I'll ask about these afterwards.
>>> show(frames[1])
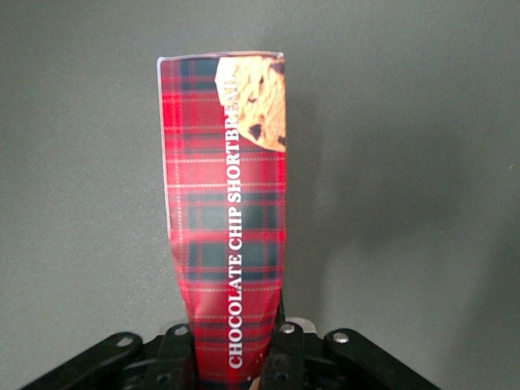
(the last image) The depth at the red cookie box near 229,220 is 10 centimetres.
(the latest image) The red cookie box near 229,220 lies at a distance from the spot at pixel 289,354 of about 5 centimetres.
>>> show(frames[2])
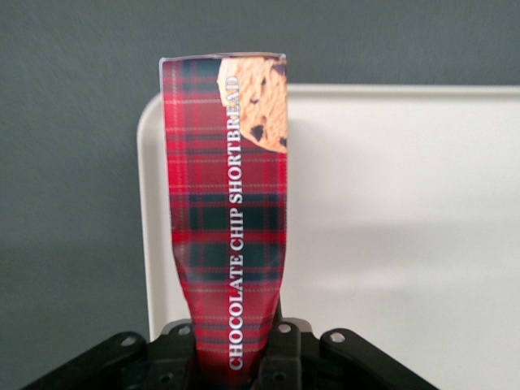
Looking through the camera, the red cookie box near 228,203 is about 10 centimetres away.
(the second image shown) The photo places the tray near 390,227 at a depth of 24 centimetres.
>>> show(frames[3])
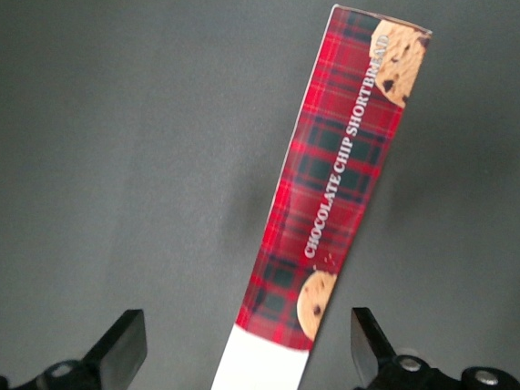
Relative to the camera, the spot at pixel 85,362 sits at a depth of 11 centimetres.
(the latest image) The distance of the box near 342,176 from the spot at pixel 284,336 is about 9 centimetres.
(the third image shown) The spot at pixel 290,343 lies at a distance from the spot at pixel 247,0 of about 21 centimetres.
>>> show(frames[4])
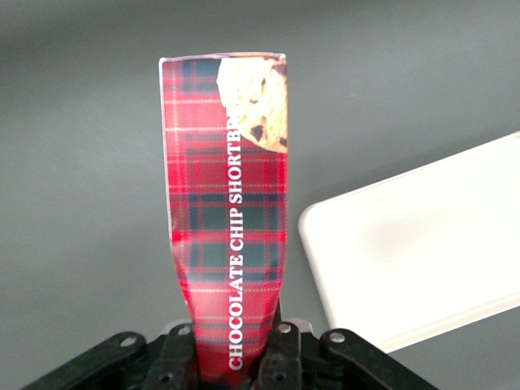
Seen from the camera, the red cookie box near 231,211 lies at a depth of 10 centimetres.
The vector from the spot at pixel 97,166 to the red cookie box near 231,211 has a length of 40 centimetres.
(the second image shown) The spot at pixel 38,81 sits 21 centimetres from the camera.
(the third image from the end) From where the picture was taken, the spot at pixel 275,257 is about 10 centimetres away.
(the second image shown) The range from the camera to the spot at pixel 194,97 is 9 centimetres.
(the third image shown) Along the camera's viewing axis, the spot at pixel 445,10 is 21 centimetres out.
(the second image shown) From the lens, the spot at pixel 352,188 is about 23 centimetres away.
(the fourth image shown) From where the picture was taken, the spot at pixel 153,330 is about 44 centimetres away.
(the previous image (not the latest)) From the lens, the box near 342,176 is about 18 centimetres away.
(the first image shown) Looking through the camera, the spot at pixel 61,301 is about 21 centimetres away.
